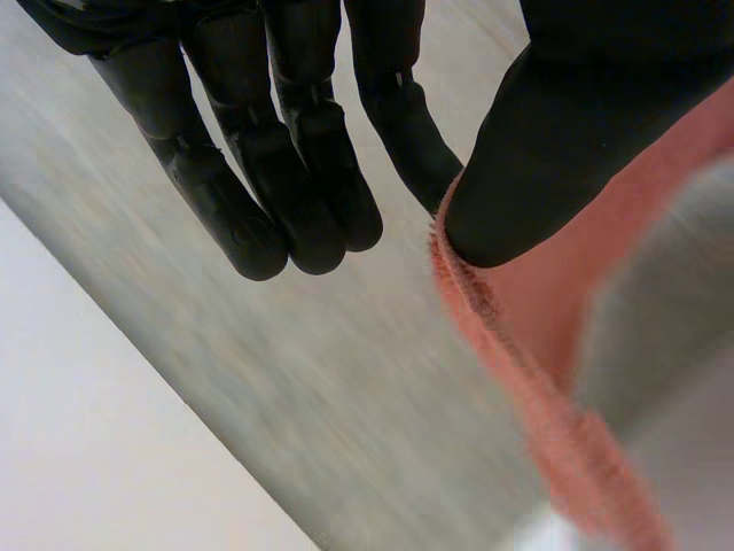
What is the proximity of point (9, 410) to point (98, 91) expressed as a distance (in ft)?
1.301

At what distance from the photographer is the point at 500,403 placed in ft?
1.717

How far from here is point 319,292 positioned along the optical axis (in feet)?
1.754

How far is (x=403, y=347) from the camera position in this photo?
0.527 metres

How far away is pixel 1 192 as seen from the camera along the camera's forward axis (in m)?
0.561

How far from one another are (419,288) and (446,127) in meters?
0.185

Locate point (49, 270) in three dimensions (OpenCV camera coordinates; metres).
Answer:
(-0.389, -0.011, 0.546)

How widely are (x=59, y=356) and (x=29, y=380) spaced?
4.1cm

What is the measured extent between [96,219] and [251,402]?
299 mm

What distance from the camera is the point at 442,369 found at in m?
0.523

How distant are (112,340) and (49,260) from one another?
127 mm

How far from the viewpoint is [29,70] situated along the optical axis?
1.839 feet

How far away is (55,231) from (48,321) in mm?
114

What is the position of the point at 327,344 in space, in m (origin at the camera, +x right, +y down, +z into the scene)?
(-0.048, 0.078, 0.535)

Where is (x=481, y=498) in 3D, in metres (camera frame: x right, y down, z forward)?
(0.134, 0.260, 0.529)

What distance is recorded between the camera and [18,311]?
0.532m

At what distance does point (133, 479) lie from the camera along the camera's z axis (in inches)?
20.90

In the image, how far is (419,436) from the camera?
52.6 cm
